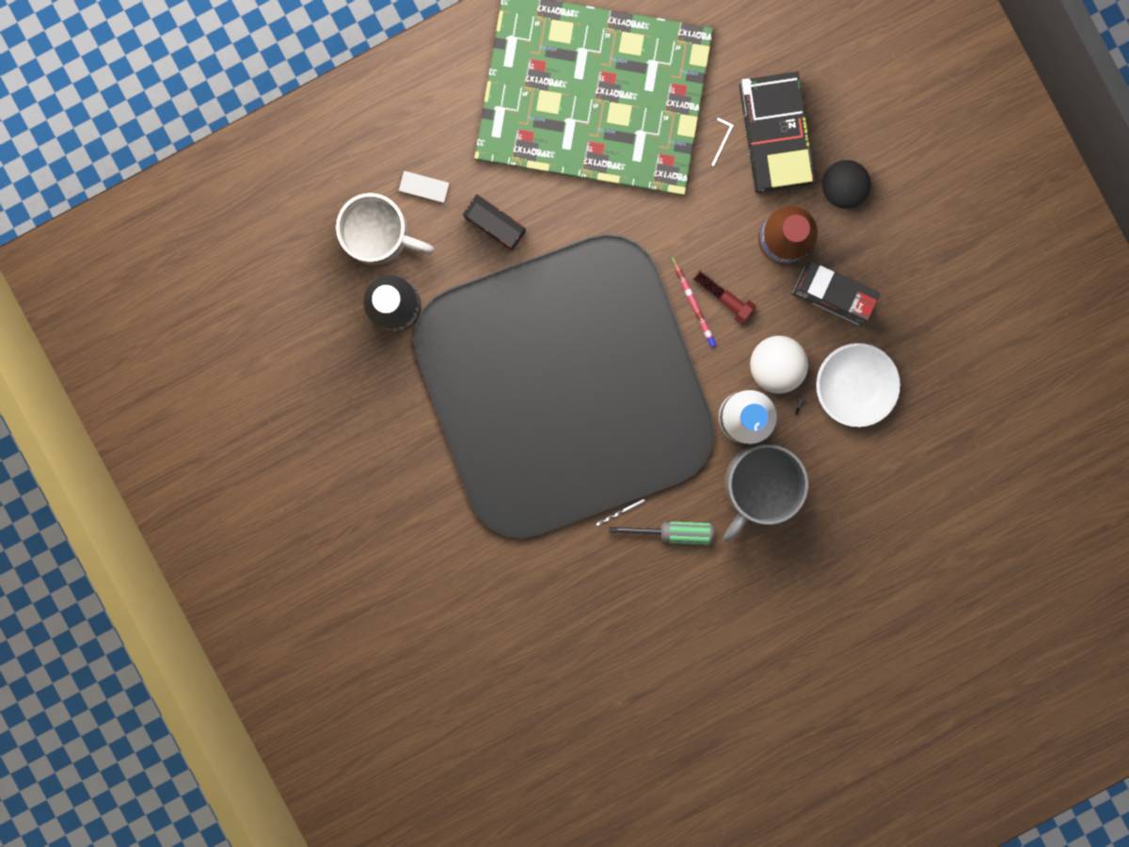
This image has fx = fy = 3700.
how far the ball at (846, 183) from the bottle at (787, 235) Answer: ~20 cm
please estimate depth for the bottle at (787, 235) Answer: ~409 cm
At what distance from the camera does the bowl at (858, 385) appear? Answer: ~432 cm
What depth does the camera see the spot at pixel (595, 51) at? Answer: ~429 cm
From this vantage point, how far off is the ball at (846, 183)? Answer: ~426 cm
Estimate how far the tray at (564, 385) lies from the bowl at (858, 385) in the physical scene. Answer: ~34 cm
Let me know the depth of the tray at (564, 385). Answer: ~432 cm
